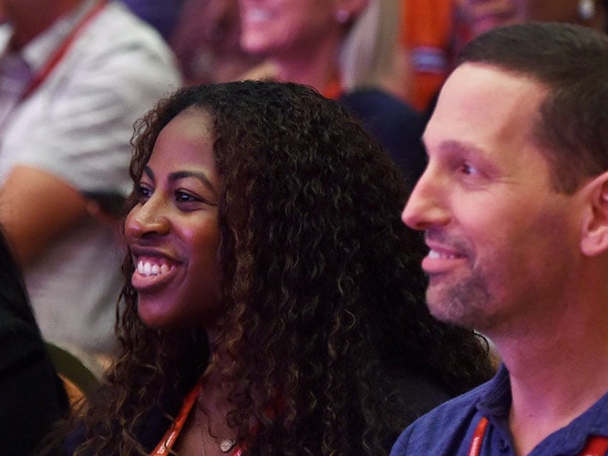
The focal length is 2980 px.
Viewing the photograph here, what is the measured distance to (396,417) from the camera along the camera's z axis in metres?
4.50

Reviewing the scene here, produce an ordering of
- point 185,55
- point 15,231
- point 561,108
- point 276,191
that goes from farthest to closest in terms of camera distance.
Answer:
point 185,55 → point 15,231 → point 276,191 → point 561,108

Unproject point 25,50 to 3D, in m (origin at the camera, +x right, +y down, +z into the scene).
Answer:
(-0.76, -0.49, 8.15)

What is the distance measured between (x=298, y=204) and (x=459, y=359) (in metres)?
0.41

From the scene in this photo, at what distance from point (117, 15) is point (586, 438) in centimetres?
457

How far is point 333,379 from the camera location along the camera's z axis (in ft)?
14.7

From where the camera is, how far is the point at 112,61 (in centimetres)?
777

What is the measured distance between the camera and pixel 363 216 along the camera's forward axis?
4.72 metres

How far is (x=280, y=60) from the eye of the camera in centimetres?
817

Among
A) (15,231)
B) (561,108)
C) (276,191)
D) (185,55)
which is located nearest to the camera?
(561,108)

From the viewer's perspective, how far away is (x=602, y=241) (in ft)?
11.7

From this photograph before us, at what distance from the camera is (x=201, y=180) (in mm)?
4646

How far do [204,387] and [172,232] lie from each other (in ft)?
1.04

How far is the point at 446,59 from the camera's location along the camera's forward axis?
9.42 m

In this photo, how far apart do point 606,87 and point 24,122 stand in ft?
14.4

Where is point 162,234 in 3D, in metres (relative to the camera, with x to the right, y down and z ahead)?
(-0.22, 0.01, 4.66)

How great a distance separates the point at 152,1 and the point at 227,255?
5134mm

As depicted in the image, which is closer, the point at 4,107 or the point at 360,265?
the point at 360,265

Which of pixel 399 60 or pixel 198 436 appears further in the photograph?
pixel 399 60

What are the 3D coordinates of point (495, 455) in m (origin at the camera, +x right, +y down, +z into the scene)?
(0.24, 0.29, 3.80)

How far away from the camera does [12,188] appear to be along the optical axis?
7.35 meters

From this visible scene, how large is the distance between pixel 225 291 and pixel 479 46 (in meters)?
1.00
